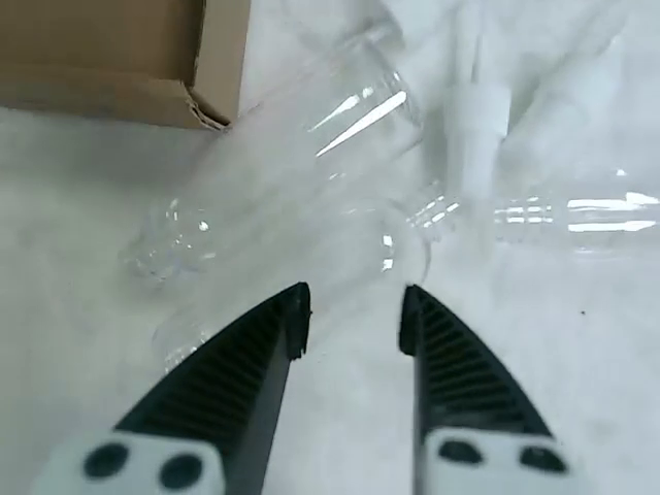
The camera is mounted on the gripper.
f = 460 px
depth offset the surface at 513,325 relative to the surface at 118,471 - 11.6 cm
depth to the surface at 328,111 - 18.6 cm
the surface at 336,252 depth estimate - 18.6 cm
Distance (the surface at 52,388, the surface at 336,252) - 12.7 cm
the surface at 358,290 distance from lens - 18.6 cm
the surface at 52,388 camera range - 18.7 cm
